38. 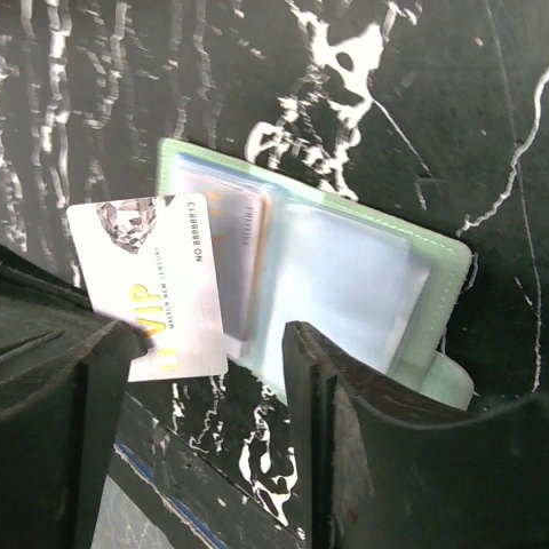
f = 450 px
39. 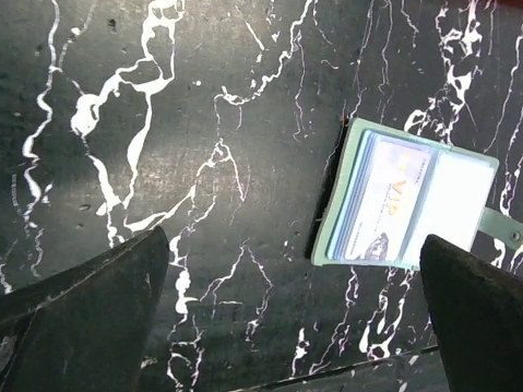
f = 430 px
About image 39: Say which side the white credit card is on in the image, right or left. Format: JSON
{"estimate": "right"}

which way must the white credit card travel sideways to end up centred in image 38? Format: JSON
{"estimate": "right"}

